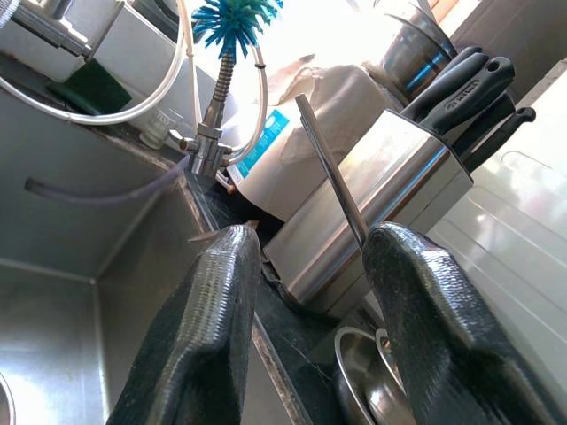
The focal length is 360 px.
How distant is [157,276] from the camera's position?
0.43m

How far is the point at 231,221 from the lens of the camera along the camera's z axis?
46.9cm

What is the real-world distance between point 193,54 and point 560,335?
606mm

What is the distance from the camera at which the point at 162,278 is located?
0.42 meters

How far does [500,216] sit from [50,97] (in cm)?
67.5

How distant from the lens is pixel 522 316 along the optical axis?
1.695 ft

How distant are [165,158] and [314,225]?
24.1cm

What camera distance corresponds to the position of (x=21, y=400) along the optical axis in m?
0.35

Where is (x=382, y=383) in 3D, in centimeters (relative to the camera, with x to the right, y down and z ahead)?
(9.2, 16.6, 33.5)

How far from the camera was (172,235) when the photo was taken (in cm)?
44.0

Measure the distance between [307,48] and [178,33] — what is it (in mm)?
193

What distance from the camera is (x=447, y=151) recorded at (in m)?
0.36

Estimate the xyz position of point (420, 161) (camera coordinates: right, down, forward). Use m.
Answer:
(0.138, -0.051, 0.361)

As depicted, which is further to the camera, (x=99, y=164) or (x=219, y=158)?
(x=99, y=164)

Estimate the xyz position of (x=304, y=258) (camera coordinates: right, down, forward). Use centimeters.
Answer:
(1.9, 5.3, 39.0)

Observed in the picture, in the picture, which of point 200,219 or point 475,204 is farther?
point 475,204

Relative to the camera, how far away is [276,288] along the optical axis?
39.6cm

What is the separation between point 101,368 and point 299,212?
0.32m

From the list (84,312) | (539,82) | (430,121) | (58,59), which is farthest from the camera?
(539,82)

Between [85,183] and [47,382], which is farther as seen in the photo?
[85,183]

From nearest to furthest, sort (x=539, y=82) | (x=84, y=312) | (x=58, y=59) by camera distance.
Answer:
(x=58, y=59)
(x=84, y=312)
(x=539, y=82)

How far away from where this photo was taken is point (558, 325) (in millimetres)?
485

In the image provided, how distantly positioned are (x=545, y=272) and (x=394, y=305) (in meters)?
0.57
